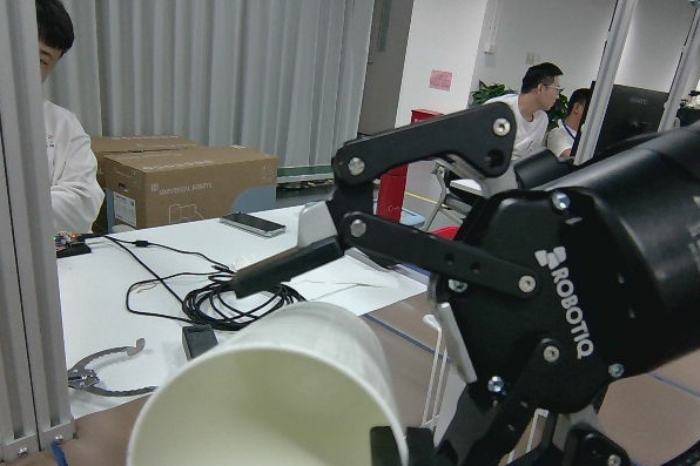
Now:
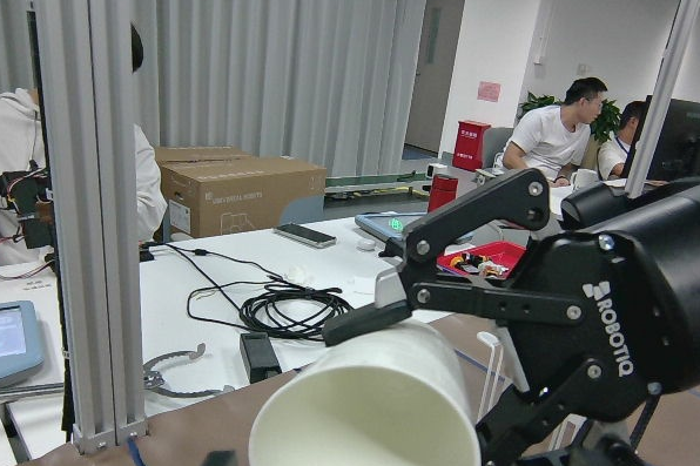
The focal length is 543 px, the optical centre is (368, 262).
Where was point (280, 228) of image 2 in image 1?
[227, 217]
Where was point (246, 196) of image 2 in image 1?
[194, 187]
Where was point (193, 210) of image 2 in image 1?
[138, 202]
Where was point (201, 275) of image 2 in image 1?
[142, 267]
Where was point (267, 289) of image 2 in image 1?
[211, 280]
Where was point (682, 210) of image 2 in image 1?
moved
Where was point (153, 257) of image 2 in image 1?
[90, 250]
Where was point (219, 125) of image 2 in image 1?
[164, 114]
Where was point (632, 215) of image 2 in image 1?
moved
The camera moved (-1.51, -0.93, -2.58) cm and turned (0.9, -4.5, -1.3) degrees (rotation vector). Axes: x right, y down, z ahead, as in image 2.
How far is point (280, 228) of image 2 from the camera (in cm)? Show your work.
In image 1: (227, 217)
Lens distortion: small
Corrected for the turn = (227, 217) rotated by (-0.9, 4.5, 1.3) degrees = (273, 224)
Disparity in x = 273 - 280 = -7 px, too small to triangulate
Estimated depth ≈ 146.6 cm
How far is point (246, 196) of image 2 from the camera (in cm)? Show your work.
In image 1: (194, 187)
Lens distortion: small
Corrected for the turn = (194, 187) rotated by (-0.9, 4.5, 1.3) degrees = (242, 194)
Disparity in x = 242 - 246 = -4 px, too small to triangulate
Estimated depth ≈ 301.8 cm
